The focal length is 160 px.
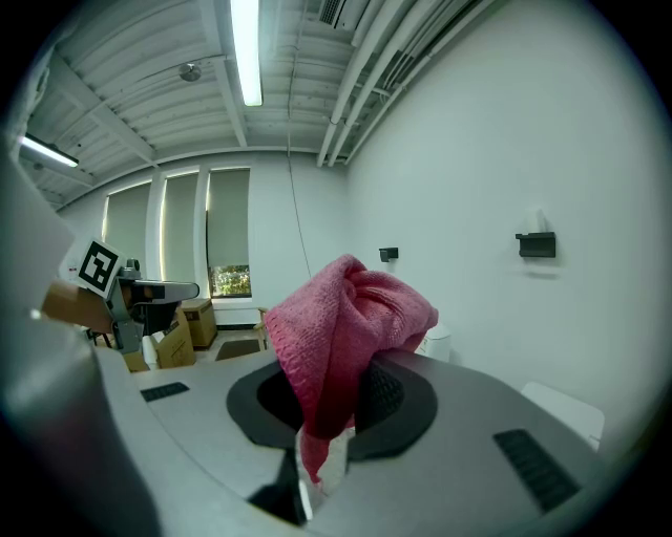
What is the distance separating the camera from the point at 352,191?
2.25m

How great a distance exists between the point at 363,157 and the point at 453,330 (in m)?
2.10

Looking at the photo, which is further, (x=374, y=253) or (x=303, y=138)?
(x=303, y=138)

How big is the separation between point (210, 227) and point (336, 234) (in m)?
1.96

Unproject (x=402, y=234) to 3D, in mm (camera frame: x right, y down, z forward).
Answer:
(555, -268, 1314)

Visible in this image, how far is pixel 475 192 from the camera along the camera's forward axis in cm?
67.2

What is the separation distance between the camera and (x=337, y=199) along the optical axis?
240.9cm

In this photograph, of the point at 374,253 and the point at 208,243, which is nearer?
the point at 374,253

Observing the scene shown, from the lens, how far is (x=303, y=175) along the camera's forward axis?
227.2 cm

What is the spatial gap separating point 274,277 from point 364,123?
2.50 meters

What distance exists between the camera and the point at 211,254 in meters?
2.04

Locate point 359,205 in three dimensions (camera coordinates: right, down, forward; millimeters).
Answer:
(283, -812, 2059)

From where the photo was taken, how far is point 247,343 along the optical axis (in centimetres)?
106.5

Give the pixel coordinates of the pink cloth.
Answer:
(347, 315)

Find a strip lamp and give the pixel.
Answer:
(248,47)

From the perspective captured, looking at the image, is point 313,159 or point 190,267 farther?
point 313,159

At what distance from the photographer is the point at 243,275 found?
7.328ft

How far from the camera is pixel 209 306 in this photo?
171.8 cm

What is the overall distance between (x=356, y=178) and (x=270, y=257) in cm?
166.0
